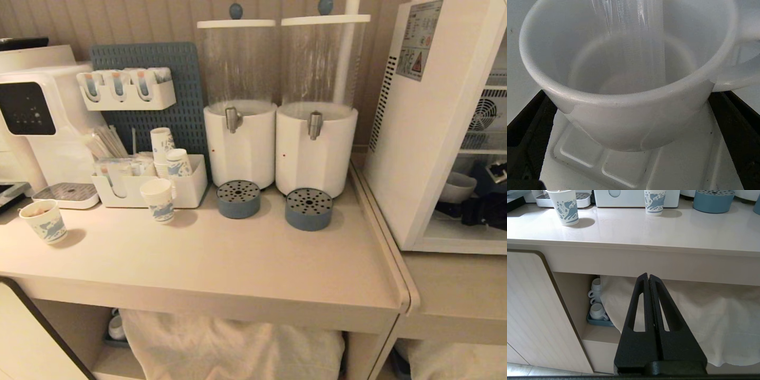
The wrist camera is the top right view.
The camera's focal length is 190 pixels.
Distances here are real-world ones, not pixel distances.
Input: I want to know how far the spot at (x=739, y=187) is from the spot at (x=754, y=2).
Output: 5.4 in
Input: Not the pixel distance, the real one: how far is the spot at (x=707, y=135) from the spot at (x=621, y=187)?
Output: 2.6 in
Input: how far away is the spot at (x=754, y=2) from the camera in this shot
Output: 6.3 in
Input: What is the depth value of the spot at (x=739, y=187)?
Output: 4.6 in
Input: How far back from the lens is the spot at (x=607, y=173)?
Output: 5.0 in
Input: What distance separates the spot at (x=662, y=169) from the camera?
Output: 4.9 in
